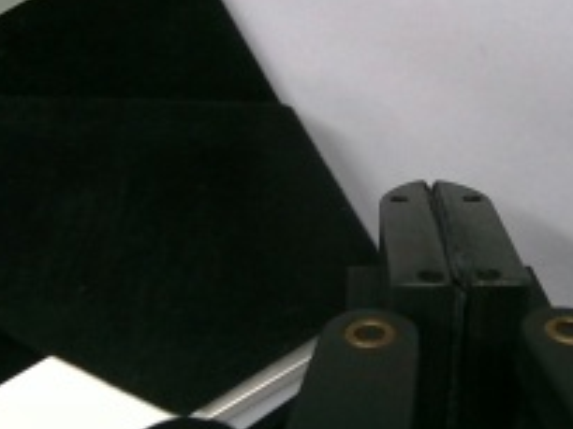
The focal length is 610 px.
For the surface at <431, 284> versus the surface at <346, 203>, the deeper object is the surface at <346, 203>.
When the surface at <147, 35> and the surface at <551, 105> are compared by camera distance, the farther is the surface at <147, 35>.
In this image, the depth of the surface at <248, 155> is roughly 5.8 inches.
